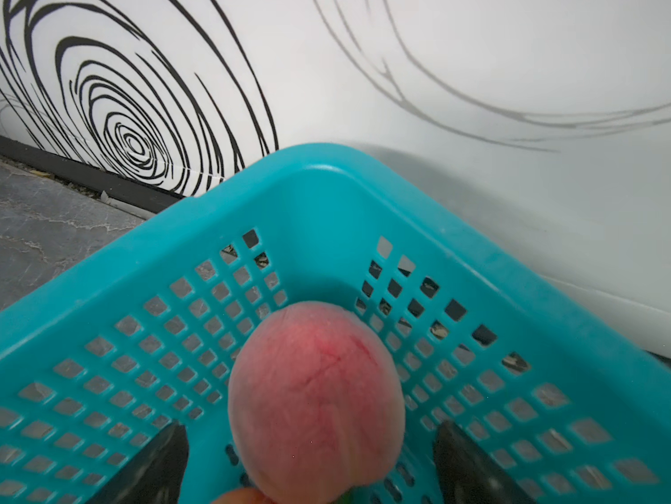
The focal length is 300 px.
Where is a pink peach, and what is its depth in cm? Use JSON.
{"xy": [315, 399], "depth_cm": 10.1}
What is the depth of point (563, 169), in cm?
15.0
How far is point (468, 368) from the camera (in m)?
0.109
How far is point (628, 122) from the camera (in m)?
0.127
